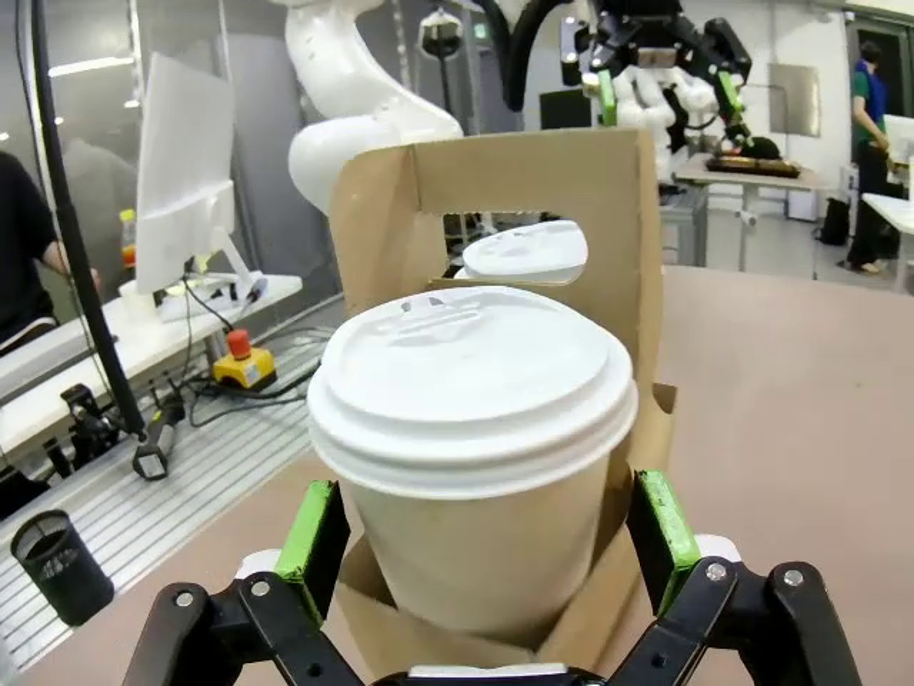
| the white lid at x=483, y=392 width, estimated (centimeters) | 7.5 |
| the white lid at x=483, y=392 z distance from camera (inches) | 4.3 |
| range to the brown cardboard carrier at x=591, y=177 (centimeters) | 16.4 |
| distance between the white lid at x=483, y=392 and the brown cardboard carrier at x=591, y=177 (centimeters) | 9.5 |
